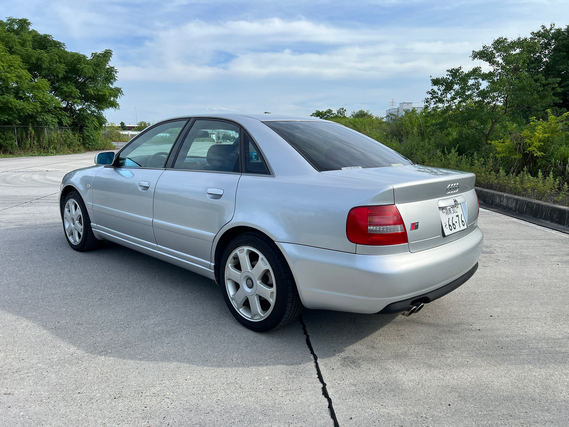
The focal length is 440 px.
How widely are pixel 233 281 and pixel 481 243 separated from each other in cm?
184

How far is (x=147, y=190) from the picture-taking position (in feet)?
12.6

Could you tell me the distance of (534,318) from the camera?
3391mm

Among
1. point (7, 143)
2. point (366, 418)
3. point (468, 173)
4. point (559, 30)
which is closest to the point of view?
point (366, 418)

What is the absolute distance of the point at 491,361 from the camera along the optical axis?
2758 millimetres

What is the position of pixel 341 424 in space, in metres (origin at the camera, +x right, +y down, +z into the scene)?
(0.28, 1.03, 2.15)

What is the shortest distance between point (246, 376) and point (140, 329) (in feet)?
3.25

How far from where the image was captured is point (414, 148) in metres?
12.6

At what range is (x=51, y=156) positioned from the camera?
25.3m

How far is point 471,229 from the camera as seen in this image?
10.5 ft

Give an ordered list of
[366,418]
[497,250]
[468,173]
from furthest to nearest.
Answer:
1. [497,250]
2. [468,173]
3. [366,418]

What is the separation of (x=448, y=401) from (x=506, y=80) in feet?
33.9

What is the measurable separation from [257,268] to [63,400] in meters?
1.33

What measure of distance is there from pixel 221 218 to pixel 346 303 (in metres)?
1.10

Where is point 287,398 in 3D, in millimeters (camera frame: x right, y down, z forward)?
(17, 994, 2369)

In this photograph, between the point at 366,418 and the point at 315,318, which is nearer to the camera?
the point at 366,418

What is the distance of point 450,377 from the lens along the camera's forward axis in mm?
2566

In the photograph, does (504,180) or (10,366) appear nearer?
(10,366)

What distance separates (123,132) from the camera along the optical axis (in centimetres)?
4241

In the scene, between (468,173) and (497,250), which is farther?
(497,250)

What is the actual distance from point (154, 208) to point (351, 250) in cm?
196

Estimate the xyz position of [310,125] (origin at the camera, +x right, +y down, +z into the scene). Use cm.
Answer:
(21, -73, 363)

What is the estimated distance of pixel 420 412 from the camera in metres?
2.25
